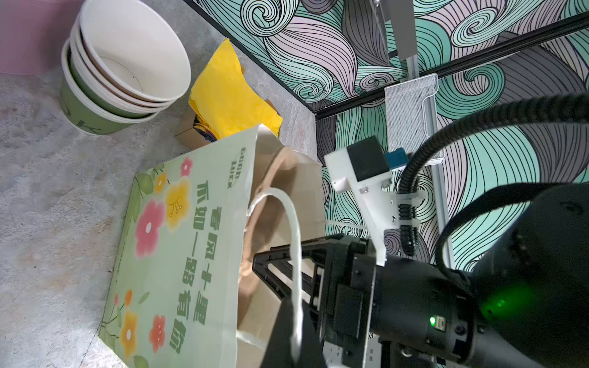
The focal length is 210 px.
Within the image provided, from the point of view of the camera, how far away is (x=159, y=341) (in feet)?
0.57

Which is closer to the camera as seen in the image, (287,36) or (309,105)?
(287,36)

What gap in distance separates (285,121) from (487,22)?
59.2 cm

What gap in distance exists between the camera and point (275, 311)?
0.23m

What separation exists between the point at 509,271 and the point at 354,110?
86.8 centimetres

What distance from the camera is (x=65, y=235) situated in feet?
0.83

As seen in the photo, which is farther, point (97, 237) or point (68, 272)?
point (97, 237)

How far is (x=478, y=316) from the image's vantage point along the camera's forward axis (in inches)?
4.94

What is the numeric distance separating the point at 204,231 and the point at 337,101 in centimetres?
85.4

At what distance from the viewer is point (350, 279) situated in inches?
5.92

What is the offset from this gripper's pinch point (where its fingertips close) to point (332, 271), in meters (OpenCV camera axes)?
(0.031, 0.007, 0.057)

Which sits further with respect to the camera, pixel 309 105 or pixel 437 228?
pixel 309 105

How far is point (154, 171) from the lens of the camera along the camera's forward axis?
273 mm

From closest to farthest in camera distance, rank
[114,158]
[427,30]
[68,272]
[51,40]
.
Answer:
[51,40]
[68,272]
[114,158]
[427,30]

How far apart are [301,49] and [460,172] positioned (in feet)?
2.05

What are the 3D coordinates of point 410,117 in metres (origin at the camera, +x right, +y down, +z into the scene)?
(0.398, -0.218, 0.684)

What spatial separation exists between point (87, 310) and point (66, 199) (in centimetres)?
13.4

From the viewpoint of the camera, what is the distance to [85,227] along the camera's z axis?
0.27 meters

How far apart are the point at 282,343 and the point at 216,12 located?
0.65 meters

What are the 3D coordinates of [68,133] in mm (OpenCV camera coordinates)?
(-286, -66, 265)

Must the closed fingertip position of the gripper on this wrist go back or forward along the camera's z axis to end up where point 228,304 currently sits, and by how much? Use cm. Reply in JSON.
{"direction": "forward", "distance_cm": 4.2}

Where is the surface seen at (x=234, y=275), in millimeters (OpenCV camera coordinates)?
(-38, 55, 140)

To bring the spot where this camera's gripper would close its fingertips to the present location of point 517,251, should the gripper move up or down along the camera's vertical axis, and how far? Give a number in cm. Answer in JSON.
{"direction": "up", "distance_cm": 2.4}

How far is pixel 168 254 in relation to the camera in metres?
0.20

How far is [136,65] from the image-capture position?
234 mm

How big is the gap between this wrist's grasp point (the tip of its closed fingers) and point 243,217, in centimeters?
6.9

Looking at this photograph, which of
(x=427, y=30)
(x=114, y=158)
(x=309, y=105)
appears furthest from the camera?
(x=309, y=105)
